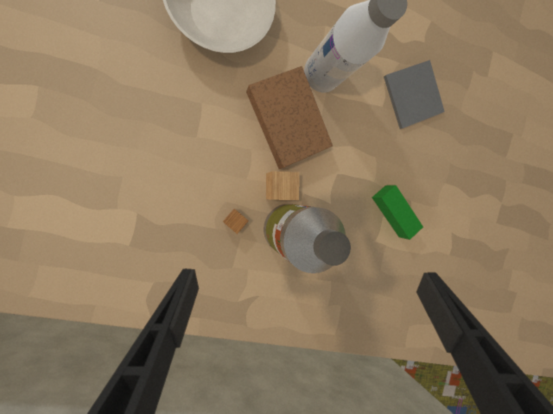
| nearer to lens (the bottle at (x=307, y=237) / the bowl at (x=222, y=21)) | The bottle |
| nearer to lens (the spot at (x=445, y=211) / the spot at (x=112, y=147)) | The spot at (x=112, y=147) |
| nearer to lens (the block at (x=235, y=221) / the tile at (x=414, y=94)) | The block |
| nearer to lens (the spot at (x=520, y=312) / the spot at (x=204, y=210)) | The spot at (x=204, y=210) |
| nearer to lens (the spot at (x=443, y=44) / the spot at (x=117, y=166)) | The spot at (x=117, y=166) |
| the box at (x=289, y=116) camera depth | 348 millimetres |
| distance camera to the spot at (x=258, y=279) | 375 millimetres |
| spatial distance the bottle at (x=307, y=237) to the bowl at (x=222, y=21) | 285 millimetres |
